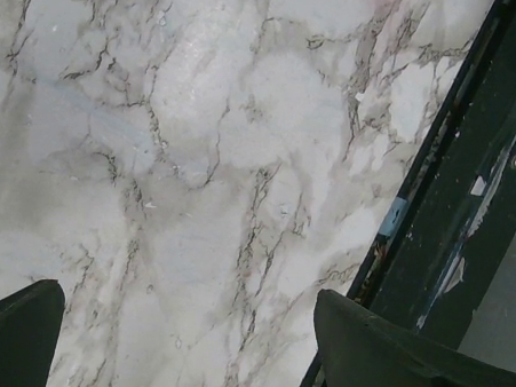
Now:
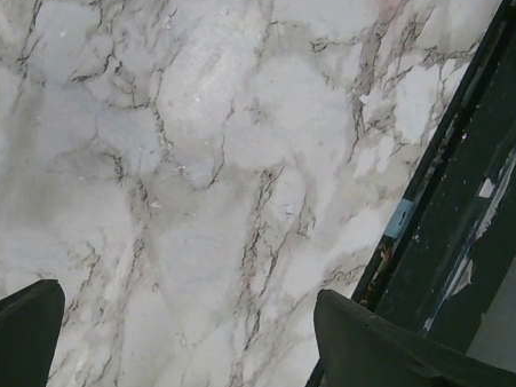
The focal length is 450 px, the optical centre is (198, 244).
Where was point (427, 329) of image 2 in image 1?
[419, 326]
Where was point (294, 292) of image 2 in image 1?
[289, 292]
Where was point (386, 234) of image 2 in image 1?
[380, 232]
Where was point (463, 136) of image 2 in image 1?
[457, 134]
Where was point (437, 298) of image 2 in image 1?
[430, 296]
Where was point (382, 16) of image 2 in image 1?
[378, 13]
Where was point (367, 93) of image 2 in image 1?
[363, 91]
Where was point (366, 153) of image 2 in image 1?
[361, 152]
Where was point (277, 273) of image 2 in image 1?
[272, 273]
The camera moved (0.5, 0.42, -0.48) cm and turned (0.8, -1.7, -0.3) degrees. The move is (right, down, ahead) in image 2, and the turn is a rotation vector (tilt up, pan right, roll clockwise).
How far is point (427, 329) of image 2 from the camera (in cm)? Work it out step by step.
Match in image 1: (419, 326)
Lens distortion: small
Without the rotation = (419, 326) rotated by (-0.8, 1.7, 0.3) degrees = (436, 335)
Shift in x = 436 - 427 = 9 px, too small to triangulate
Depth by eye ≈ 38.2 cm
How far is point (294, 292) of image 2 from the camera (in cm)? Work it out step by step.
Match in image 1: (289, 292)
Lens distortion: small
Without the rotation = (289, 292) rotated by (-0.8, 1.7, 0.3) degrees = (303, 299)
Shift in x = 303 - 294 = 9 px, too small to triangulate
Depth by eye ≈ 32.3 cm
